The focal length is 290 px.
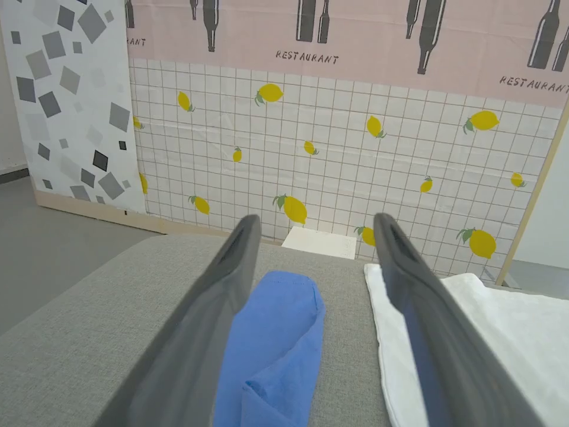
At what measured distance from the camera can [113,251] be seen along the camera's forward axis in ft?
3.551

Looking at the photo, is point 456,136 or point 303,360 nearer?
point 303,360

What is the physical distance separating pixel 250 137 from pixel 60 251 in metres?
0.800

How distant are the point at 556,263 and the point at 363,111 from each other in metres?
0.936

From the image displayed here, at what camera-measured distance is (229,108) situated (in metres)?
0.914

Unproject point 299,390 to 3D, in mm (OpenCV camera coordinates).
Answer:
(12, 146, 243)

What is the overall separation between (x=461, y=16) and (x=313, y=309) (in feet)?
2.593

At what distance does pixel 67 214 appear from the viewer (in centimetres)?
131.4

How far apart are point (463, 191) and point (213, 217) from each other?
0.840 metres

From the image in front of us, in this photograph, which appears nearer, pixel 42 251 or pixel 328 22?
pixel 328 22

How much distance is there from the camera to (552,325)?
0.322 m

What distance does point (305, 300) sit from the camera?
0.345m

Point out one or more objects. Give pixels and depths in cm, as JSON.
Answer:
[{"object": "lemon-print tiled partition", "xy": [342, 160], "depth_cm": 88.2}]

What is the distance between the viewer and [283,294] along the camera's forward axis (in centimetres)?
35.4

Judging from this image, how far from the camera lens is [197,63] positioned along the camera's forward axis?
88.6 centimetres

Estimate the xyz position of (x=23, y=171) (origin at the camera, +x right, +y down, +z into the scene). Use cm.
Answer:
(-141.3, -23.0, 161.9)

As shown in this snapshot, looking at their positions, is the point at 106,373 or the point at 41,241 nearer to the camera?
the point at 106,373

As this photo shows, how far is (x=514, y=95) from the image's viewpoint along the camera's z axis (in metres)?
0.691
